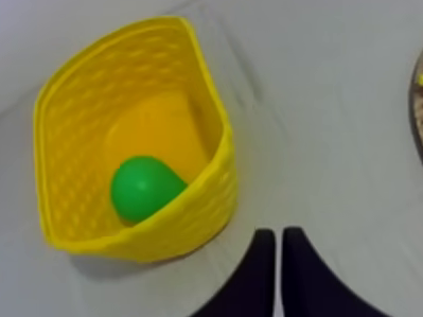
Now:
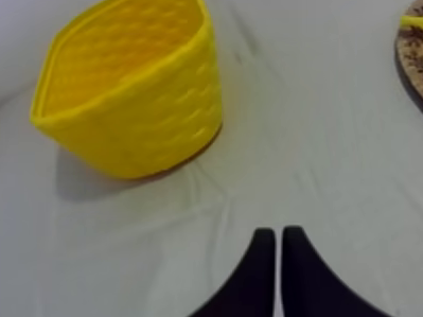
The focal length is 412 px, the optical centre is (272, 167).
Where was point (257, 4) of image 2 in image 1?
[247, 20]
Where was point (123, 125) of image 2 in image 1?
[150, 243]
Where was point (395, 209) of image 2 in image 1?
[414, 300]
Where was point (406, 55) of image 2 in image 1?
out of view
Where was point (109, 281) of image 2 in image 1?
out of view
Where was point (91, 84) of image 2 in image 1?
[83, 146]
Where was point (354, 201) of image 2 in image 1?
[378, 292]
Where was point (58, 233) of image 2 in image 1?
[86, 312]
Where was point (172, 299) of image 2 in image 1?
out of view
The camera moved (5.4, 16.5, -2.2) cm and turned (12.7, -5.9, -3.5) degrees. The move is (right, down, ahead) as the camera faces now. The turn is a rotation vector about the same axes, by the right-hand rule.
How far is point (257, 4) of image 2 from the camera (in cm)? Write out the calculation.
Same point in image 1: (247, 20)
Lens distortion: too large to triangulate
Depth ≈ 57.5 cm
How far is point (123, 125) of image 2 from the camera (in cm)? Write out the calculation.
Same point in image 1: (150, 243)
Lens distortion: too large to triangulate
Depth ≈ 33.5 cm
